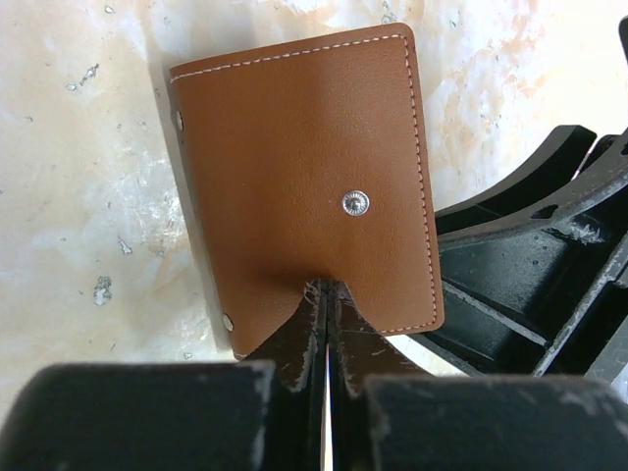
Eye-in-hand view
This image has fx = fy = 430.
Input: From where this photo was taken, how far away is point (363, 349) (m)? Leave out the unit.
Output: 0.087
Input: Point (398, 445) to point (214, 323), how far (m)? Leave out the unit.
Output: 0.141
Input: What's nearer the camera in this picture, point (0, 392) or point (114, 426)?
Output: point (114, 426)
